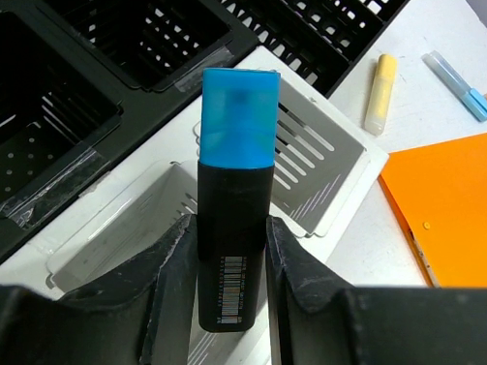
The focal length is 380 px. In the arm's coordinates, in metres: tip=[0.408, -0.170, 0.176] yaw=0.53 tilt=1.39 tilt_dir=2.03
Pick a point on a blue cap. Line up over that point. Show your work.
Blue cap: at (239, 121)
Going straight down, the gripper lands at: (232, 225)
Gap right in the image ≈ -0.011 m
Gap up in the image ≈ 0.020 m
Image right, in the arm's axes = (cos(yaw), sin(yaw)) = (cos(0.53), sin(0.53)) = (0.863, 0.506)
Image up, in the arm's axes = (-sin(yaw), cos(yaw)) = (-0.506, 0.863)
Move = gap right × image right + gap up × image up = -0.011 × (0.863, 0.506) + 0.020 × (-0.506, 0.863) = (-0.020, 0.012) m
Target = tip + move = (0.408, -0.170) + (-0.020, 0.012) = (0.388, -0.158) m
Length of the move = √((-0.020)² + 0.012²) = 0.023 m
Already lined up (within 0.02 m)? 0.023 ≥ 0.02, so no
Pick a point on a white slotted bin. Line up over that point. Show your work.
White slotted bin: at (326, 165)
Going straight down, the gripper lands at: (232, 225)
Gap right in the image ≈ 0.084 m
Gap up in the image ≈ 0.077 m
Image right, in the arm's axes = (cos(yaw), sin(yaw)) = (cos(0.53), sin(0.53)) = (0.863, 0.506)
Image up, in the arm's axes = (-sin(yaw), cos(yaw)) = (-0.506, 0.863)
Move = gap right × image right + gap up × image up = 0.084 × (0.863, 0.506) + 0.077 × (-0.506, 0.863) = (0.034, 0.109) m
Target = tip + move = (0.408, -0.170) + (0.034, 0.109) = (0.442, -0.061) m
Length of the move = √(0.034² + 0.109²) = 0.114 m
Already lined up (within 0.02 m)? 0.114 ≥ 0.02, so no
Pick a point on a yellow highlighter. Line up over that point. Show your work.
Yellow highlighter: at (381, 92)
Going straight down, the gripper lands at: (232, 225)
Gap right in the image ≈ 0.221 m
Gap up in the image ≈ 0.246 m
Image right, in the arm's axes = (cos(yaw), sin(yaw)) = (cos(0.53), sin(0.53)) = (0.863, 0.506)
Image up, in the arm's axes = (-sin(yaw), cos(yaw)) = (-0.506, 0.863)
Move = gap right × image right + gap up × image up = 0.221 × (0.863, 0.506) + 0.246 × (-0.506, 0.863) = (0.066, 0.324) m
Target = tip + move = (0.408, -0.170) + (0.066, 0.324) = (0.474, 0.154) m
Length of the move = √(0.066² + 0.324²) = 0.331 m
Already lined up (within 0.02 m)? 0.331 ≥ 0.02, so no
